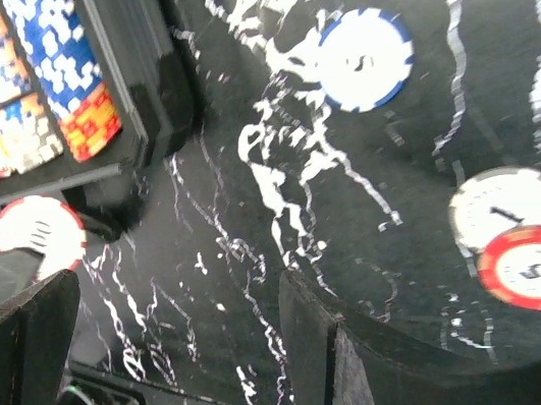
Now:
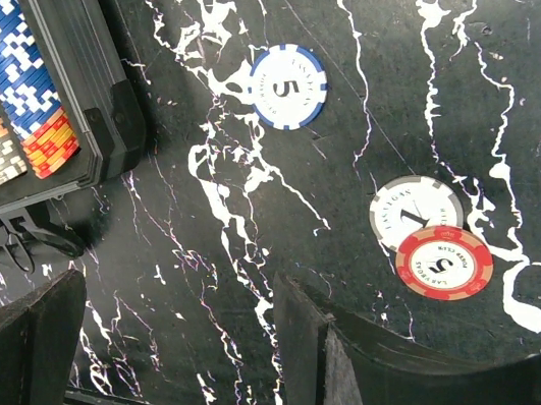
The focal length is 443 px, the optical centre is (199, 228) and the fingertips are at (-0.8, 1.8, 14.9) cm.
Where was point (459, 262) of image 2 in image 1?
out of view
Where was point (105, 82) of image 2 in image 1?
[151, 55]
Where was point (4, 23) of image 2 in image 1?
out of view
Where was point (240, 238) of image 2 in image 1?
[294, 229]
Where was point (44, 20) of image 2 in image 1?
out of view
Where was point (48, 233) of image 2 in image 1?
[83, 216]
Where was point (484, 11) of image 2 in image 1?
out of view
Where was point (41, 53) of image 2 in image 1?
[81, 21]
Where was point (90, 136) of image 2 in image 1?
[134, 116]
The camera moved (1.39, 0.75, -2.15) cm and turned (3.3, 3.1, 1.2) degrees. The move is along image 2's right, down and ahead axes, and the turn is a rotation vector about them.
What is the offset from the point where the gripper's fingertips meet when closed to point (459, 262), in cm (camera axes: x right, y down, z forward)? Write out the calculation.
In image 1: out of view, so can't triangulate
Estimated depth ≈ 19.9 cm
Right of the camera = (x - centre x) * depth / focal length = (459 - 199) * 19.9 / 443 = 11.7 cm
Down from the camera = (y - centre y) * depth / focal length = (262 - 228) * 19.9 / 443 = 1.5 cm
Offset = (right, down, depth) - fingertips = (11.7, 1.5, 19.9) - (-0.8, 1.8, 14.9) = (12.5, -0.3, 5.0) cm
Between the fingers? no
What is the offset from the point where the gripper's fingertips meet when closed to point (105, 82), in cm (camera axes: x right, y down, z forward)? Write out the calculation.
In image 1: (151, 55)
Lens distortion: small
Without the rotation = (151, 55) rotated by (-3.3, -3.1, -1.2) degrees = (125, 84)
Parallax in x = 125 - 105 = 20 px
Pixels from centre = 125 - 199 = -74 px
Depth = (focal length * move right - pixels from centre * move ahead) / parallax = (443 * 1.39 - (-74) * (-2.15)) / 20 = (615.77 - 159.1) / 20 = 456.67 / 20 = 22.8 cm
Right of the camera = (x - centre x) * depth / focal length = (105 - 199) * 22.8 / 443 = -4.8 cm
Down from the camera = (y - centre y) * depth / focal length = (82 - 228) * 22.8 / 443 = -7.5 cm
Offset = (right, down, depth) - fingertips = (-4.8, -7.5, 22.8) - (-0.8, 1.8, 14.9) = (-4.0, -9.3, 7.9) cm
Between the fingers? no
